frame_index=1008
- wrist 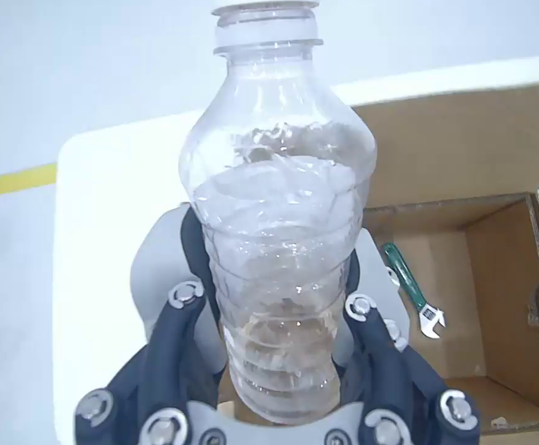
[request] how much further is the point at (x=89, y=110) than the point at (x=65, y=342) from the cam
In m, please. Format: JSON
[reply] {"estimate_m": 0.850}
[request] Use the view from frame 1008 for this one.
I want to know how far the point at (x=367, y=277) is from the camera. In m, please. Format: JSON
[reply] {"estimate_m": 0.105}
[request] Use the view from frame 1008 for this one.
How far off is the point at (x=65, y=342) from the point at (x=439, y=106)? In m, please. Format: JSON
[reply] {"estimate_m": 0.653}
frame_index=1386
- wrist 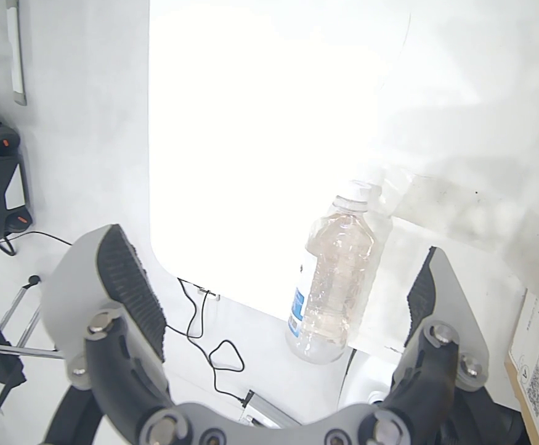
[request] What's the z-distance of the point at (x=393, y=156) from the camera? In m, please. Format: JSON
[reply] {"estimate_m": 0.266}
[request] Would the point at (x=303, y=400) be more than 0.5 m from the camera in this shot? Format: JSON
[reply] {"estimate": true}
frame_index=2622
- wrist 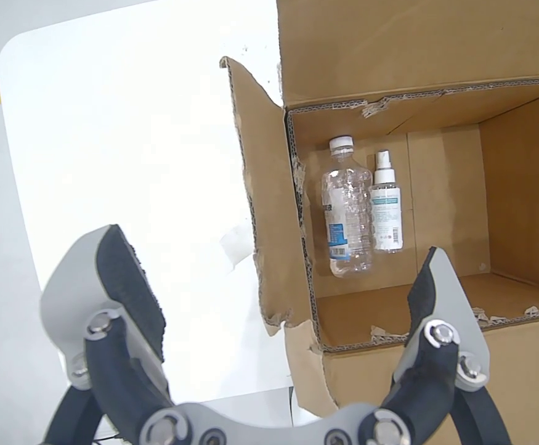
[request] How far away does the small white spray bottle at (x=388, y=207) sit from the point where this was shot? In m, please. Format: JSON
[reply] {"estimate_m": 0.386}
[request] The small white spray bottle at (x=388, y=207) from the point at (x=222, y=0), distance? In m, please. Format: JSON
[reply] {"estimate_m": 0.371}
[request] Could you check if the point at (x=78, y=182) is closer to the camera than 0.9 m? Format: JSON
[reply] {"estimate": true}
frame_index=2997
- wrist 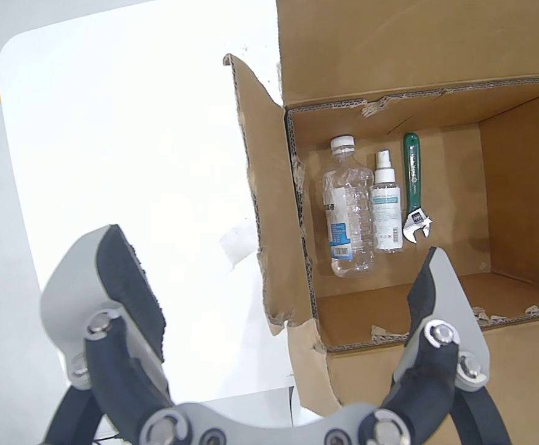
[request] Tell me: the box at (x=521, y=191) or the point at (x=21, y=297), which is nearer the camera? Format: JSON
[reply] {"estimate": "box at (x=521, y=191)"}
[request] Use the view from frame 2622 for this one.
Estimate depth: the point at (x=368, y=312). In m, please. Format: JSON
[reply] {"estimate_m": 0.358}
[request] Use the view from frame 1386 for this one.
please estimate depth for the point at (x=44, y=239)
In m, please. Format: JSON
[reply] {"estimate_m": 1.616}
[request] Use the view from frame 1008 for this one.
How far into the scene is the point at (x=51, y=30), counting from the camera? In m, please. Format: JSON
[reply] {"estimate_m": 1.504}
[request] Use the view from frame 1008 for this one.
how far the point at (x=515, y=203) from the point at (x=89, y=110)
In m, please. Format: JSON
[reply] {"estimate_m": 1.600}
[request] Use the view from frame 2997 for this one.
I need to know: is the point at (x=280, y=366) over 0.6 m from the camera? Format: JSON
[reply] {"estimate": false}
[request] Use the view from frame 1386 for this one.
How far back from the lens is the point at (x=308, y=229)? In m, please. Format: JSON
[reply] {"estimate_m": 0.320}
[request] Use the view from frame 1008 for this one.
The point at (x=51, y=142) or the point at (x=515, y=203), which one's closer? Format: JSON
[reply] {"estimate": "point at (x=515, y=203)"}
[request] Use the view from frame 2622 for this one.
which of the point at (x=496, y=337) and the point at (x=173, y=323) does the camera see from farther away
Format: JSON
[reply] {"estimate": "point at (x=173, y=323)"}
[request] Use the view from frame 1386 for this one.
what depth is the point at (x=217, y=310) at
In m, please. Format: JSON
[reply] {"estimate_m": 1.217}
